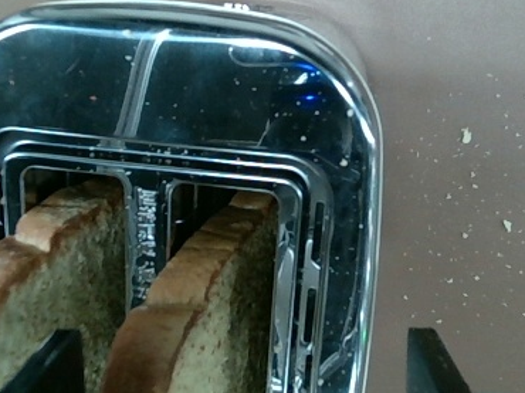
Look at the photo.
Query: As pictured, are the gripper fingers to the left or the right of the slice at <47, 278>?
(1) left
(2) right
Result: 2
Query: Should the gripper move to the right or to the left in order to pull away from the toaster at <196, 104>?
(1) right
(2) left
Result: 1
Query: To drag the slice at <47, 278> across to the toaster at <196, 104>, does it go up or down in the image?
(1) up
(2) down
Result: 1
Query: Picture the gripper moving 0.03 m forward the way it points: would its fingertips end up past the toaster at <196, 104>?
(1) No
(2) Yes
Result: 2
